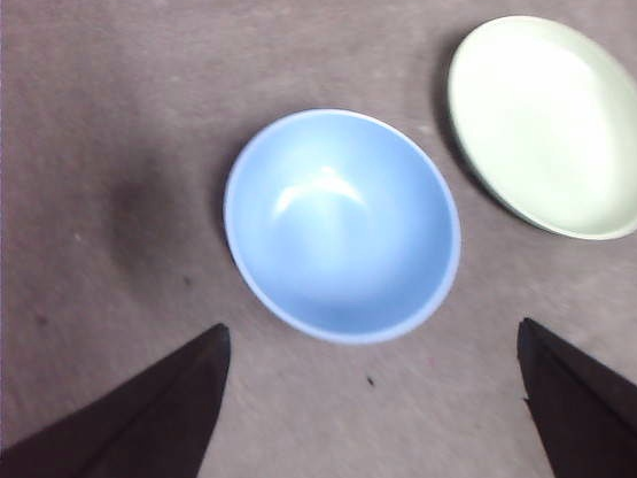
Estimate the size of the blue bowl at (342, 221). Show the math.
True span ≈ 14.0 cm
Edge pixels: (254, 138), (430, 314)
Span in the image = √((430 - 254)² + (314 - 138)²) = 249 px
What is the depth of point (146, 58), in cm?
34.5
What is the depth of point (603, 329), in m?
0.394
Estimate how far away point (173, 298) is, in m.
0.300
